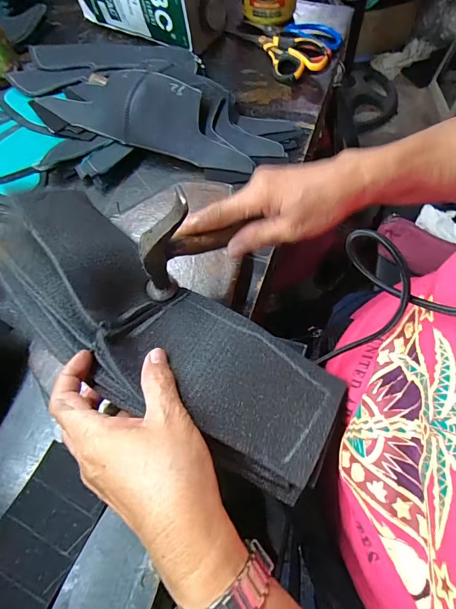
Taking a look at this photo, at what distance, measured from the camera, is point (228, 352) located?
0.919ft

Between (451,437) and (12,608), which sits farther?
(12,608)

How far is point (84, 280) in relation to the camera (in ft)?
0.978

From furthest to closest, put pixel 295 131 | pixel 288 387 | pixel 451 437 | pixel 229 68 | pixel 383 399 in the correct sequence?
pixel 229 68 > pixel 295 131 > pixel 288 387 > pixel 383 399 > pixel 451 437

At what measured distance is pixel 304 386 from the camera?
0.270 m

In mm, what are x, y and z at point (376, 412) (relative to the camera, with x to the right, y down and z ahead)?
(95, 68, 232)

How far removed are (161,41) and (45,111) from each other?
8.76 inches

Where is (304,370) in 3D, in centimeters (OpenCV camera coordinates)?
(5.9, 4.9, 27.7)

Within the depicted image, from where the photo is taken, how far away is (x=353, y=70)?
56.32 inches

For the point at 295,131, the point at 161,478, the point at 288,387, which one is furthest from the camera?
the point at 295,131

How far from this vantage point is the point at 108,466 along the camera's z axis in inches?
8.59

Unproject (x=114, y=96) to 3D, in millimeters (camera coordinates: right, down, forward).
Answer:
(-145, -270, 452)

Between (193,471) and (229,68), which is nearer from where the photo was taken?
(193,471)

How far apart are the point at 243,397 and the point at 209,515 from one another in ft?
0.249

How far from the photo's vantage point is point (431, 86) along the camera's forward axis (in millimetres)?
1381

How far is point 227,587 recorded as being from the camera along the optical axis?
0.193 m

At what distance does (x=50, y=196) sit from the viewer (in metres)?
0.353

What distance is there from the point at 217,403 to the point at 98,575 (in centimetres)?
15.3

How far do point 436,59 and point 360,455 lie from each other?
1.886 m

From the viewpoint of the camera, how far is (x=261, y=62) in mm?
524

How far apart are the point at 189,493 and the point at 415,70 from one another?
193.4 cm

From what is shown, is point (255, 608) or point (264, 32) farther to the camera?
point (264, 32)

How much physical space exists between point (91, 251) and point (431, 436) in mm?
285
